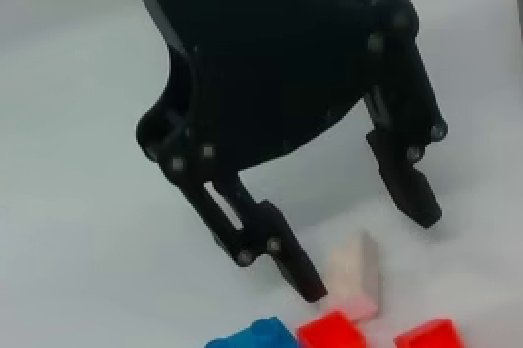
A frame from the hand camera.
> Any idea how wide the small white block is? [cm]
Close to 1.7 cm.
> What's the depth of the small white block in this frame? [cm]
Estimated at 38.7 cm.
